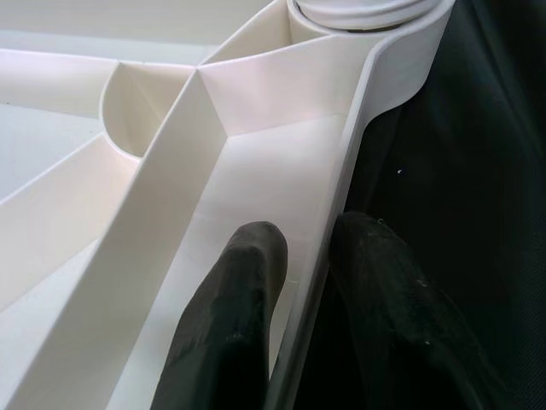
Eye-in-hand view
lens-to-point at 214,303 distance ... 6.3cm
lens-to-point at 288,38 distance ... 16.6cm
shallower of the point at 23,108 and the point at 388,58 ... the point at 388,58
